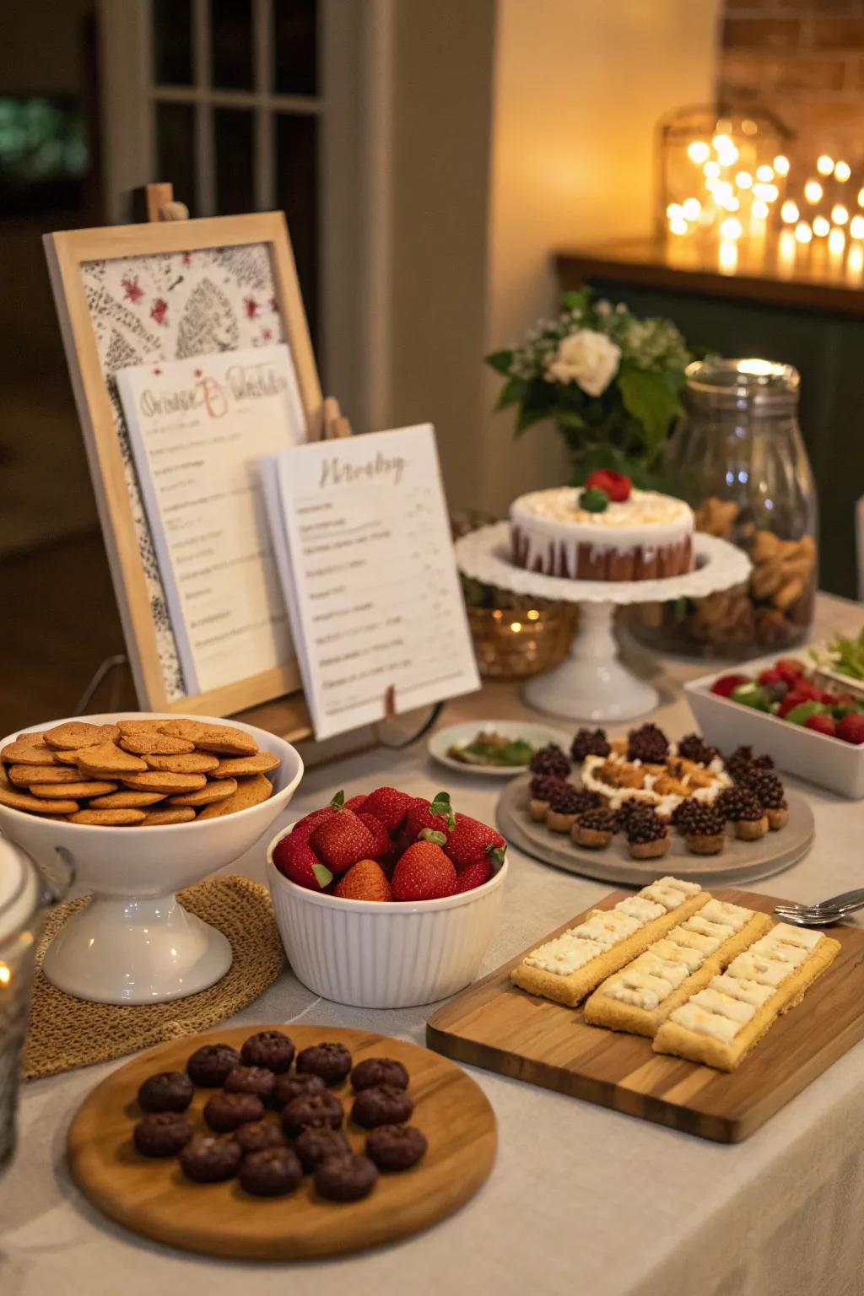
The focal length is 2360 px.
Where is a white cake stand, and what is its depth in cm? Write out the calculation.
Position in the image: (596, 636)
Edge pixels: (467, 575), (749, 575)
Span in the image = 749 - 467 = 282 px
True span ~ 26.4 cm
Distance from the camera = focal length * true span / span in the image = 2360 * 26.4 / 282 = 220.9 cm
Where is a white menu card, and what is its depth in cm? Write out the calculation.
Position in the image: (215, 502)
Edge pixels: (205, 357), (225, 683)
Span in the image = sqrt((225 - 205)**2 + (683 - 357)**2) = 327 px
True span ~ 26.6 cm
Distance from the camera = focal length * true span / span in the image = 2360 * 26.6 / 327 = 192.0 cm
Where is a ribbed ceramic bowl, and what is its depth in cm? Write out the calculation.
Position in the image: (384, 941)
Edge pixels: (283, 936), (484, 947)
Span in the image = sqrt((484 - 283)**2 + (947 - 936)**2) = 201 px
True span ~ 13.6 cm
Distance from the camera = focal length * true span / span in the image = 2360 * 13.6 / 201 = 159.7 cm
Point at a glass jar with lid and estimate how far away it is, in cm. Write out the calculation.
Position in the image: (742, 510)
Edge pixels: (742, 655), (745, 359)
Span in the image = sqrt((745 - 742)**2 + (655 - 359)**2) = 296 px
True span ~ 29.6 cm
Distance from the camera = focal length * true span / span in the image = 2360 * 29.6 / 296 = 236.0 cm
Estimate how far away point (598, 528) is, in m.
2.145
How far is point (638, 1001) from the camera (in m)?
1.547
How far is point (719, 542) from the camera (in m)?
2.315
